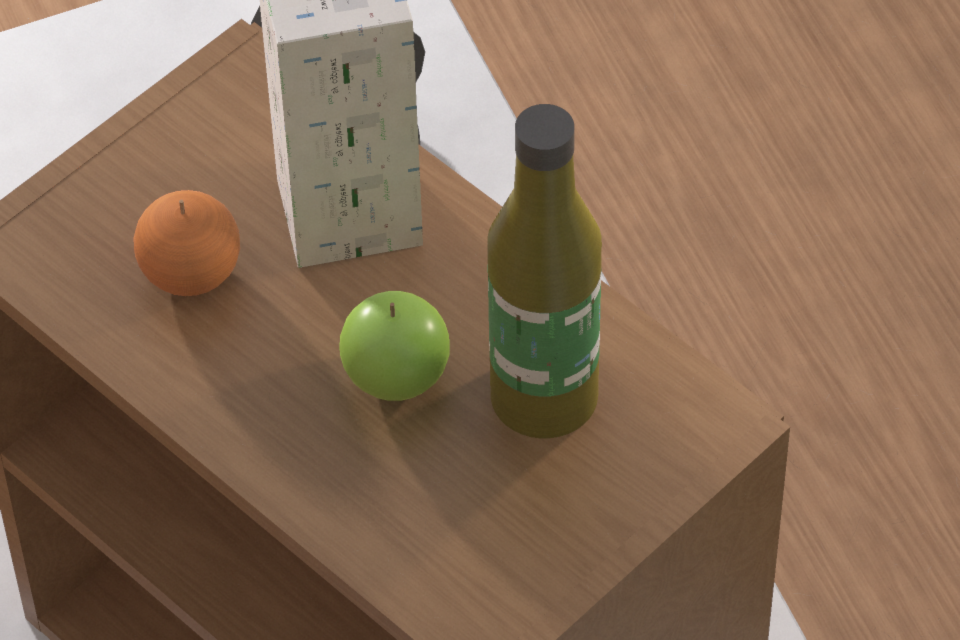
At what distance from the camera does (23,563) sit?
7.238 ft

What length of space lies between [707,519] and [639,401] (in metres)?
0.078

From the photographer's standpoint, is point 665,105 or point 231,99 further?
point 665,105

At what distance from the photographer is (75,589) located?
7.460 feet

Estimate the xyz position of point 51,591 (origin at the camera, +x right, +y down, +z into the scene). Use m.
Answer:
(-0.285, 0.180, 2.252)

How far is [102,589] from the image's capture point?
2274 millimetres

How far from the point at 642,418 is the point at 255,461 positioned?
0.704 ft

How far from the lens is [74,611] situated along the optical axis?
7.426 ft

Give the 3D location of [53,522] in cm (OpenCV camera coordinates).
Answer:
(-27.7, 13.1, 220.1)

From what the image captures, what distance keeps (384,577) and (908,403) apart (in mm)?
1531

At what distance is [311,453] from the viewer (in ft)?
6.110

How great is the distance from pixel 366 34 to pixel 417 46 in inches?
23.46

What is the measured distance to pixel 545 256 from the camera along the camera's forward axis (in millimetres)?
1745

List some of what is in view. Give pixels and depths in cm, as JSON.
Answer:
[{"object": "box", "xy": [344, 125], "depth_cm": 184.8}]

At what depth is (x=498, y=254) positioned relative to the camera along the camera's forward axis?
176.0 cm

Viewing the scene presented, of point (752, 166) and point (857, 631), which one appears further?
point (752, 166)

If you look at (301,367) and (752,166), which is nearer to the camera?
(301,367)

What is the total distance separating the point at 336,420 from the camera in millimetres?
1875
